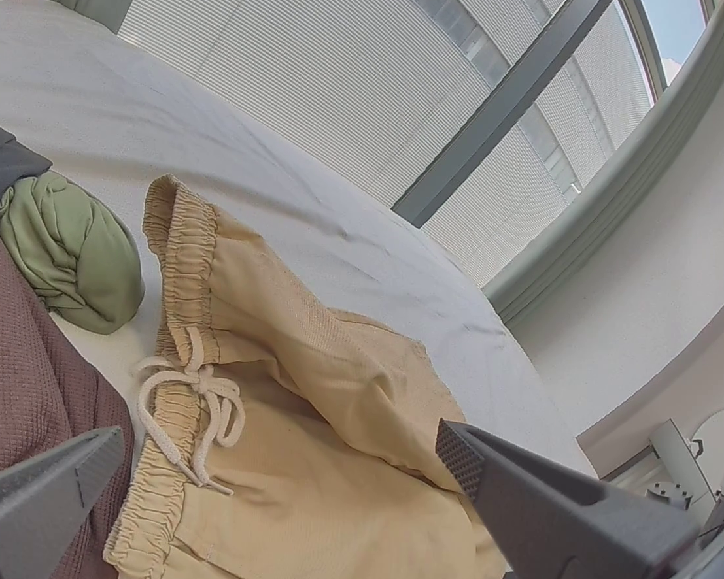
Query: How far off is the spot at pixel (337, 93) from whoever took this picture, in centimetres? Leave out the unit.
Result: 112.6
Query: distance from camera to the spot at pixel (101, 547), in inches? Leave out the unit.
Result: 4.2
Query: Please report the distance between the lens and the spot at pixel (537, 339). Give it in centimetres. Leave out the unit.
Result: 198.5
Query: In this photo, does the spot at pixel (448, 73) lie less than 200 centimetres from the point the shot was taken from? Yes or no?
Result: Yes
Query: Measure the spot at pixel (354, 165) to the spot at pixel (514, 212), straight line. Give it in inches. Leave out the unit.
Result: 35.3
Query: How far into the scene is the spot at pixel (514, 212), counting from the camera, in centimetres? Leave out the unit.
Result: 170.6
